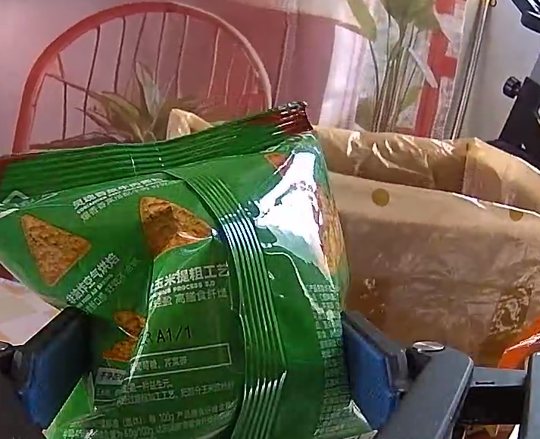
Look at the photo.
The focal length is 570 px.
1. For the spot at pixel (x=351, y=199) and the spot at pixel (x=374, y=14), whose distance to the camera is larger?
spot at pixel (x=374, y=14)
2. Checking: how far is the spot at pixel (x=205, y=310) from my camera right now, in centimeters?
11.0
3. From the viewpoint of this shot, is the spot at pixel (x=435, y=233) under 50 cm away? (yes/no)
Yes.
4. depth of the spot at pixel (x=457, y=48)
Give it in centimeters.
114.0
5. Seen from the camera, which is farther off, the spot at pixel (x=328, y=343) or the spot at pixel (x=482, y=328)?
spot at pixel (x=482, y=328)
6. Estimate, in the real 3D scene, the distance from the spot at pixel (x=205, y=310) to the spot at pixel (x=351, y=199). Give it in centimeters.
22.1
